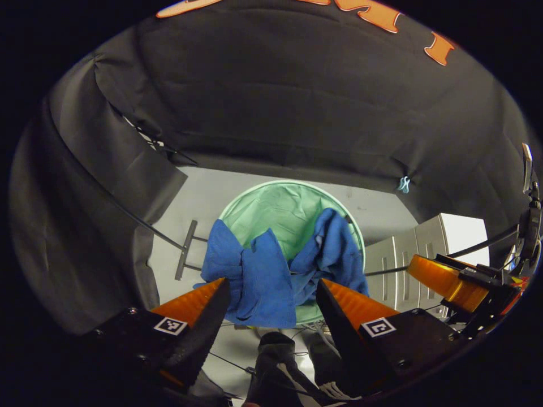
Find the depth of the grey floor at (x=198, y=192).
896 mm

Which sits further from the lens, the white drawer cabinet at (x=425, y=243) or the point at (x=365, y=171)?
The point at (x=365, y=171)

What's the camera's distance to the point at (x=184, y=160)?
890 mm

